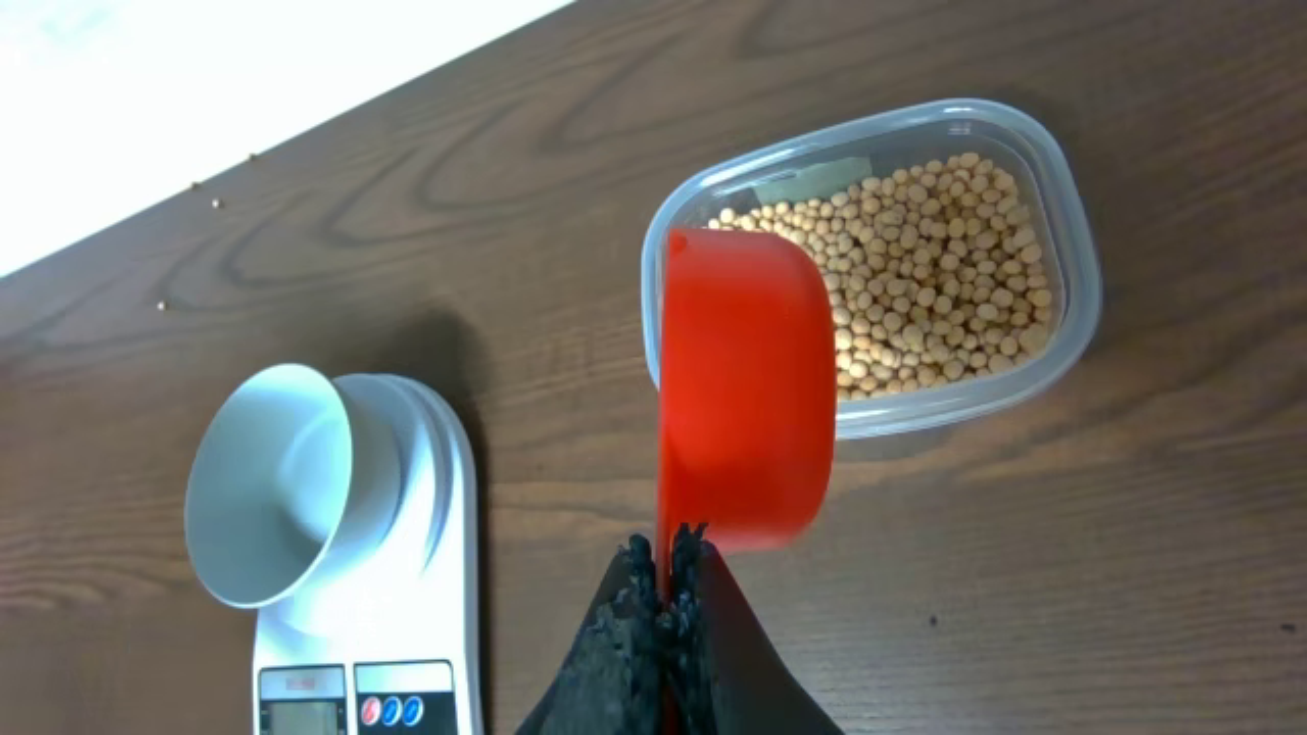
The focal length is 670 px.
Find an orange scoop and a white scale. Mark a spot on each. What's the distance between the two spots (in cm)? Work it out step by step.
Orange scoop: at (746, 452), depth ≈ 10.1 cm
White scale: at (364, 642), depth ≈ 35.2 cm
Difference in the image plane ≈ 21.4 cm
Depth difference = 35.2 - 10.1 = 25.1 cm
Straight-line distance = √(difference in the image plane² + depth difference²) = √(21.4² + 25.1²) = 33.0 cm
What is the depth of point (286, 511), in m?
0.375
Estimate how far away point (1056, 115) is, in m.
0.297
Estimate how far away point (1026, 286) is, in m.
0.229
